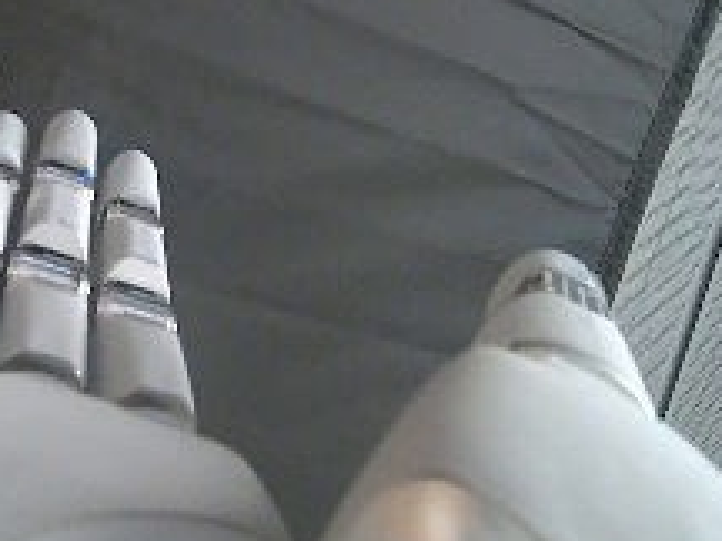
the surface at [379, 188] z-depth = 82.4 cm.
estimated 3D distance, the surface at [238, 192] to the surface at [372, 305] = 19.0 cm.
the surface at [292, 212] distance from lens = 78.1 cm.
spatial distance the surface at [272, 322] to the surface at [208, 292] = 7.6 cm.
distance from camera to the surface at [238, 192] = 75.0 cm.
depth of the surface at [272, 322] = 78.9 cm.
